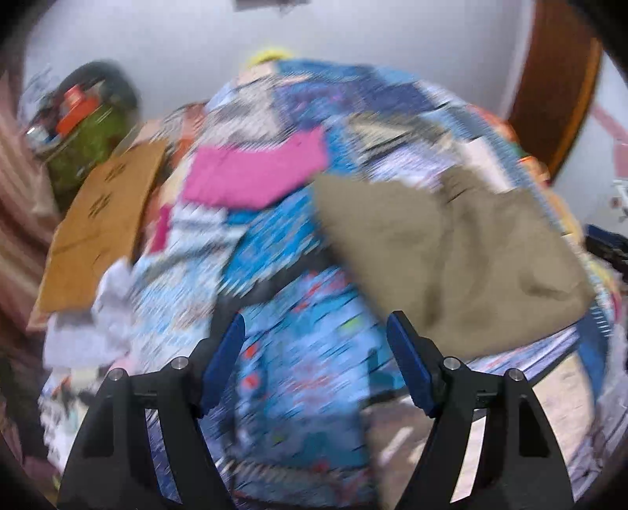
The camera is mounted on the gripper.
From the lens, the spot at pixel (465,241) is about 0.177 metres away.
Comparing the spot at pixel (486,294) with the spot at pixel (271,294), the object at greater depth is the spot at pixel (271,294).
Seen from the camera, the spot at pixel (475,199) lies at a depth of 0.199 metres.
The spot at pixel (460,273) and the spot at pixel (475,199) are 0.094 metres apart.
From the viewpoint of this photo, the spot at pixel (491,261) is 0.160 metres away.
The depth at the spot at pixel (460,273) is 0.160 metres.
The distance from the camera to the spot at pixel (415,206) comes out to 0.200 metres.
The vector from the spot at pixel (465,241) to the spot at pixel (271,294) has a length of 0.193 metres.
